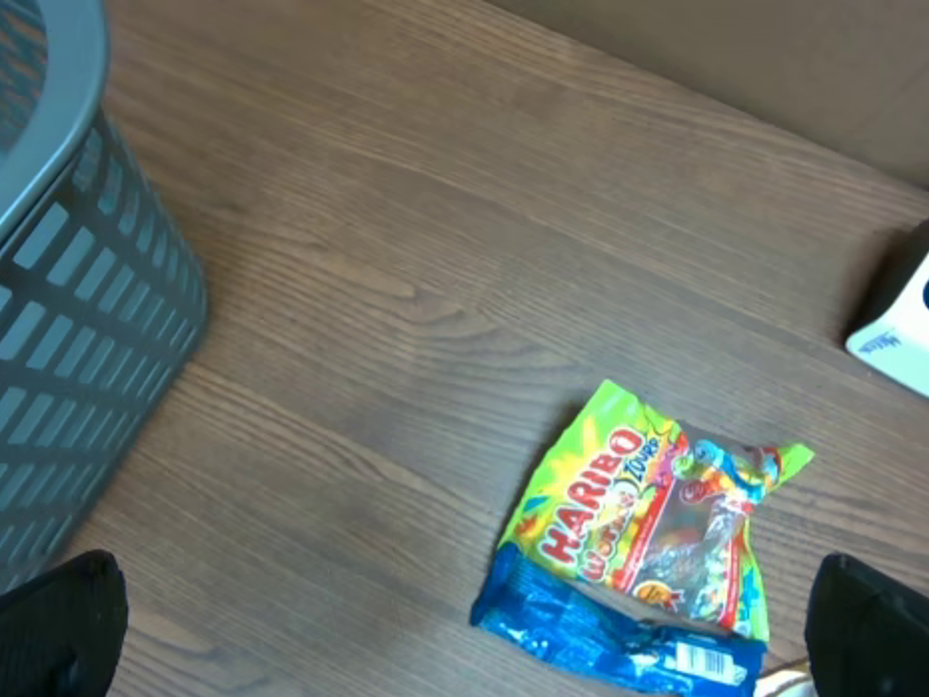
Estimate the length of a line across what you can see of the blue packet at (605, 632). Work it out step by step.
Actual size ≈ 18.0 cm
Edges: (484, 585), (754, 691)
Size in the image = √((754 - 484)² + (691 - 585)²) = 290 px
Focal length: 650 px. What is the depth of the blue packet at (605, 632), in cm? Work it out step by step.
Depth = focal length · actual size / size in the image = 650 · 18.0 / 290 = 40.3 cm
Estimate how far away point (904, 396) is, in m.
0.48
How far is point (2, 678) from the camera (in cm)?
6.8
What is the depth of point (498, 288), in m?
0.49
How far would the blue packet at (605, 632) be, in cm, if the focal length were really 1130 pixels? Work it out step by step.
Depth = focal length · actual size / size in the image = 1130 · 18.0 / 290 = 70.1 cm
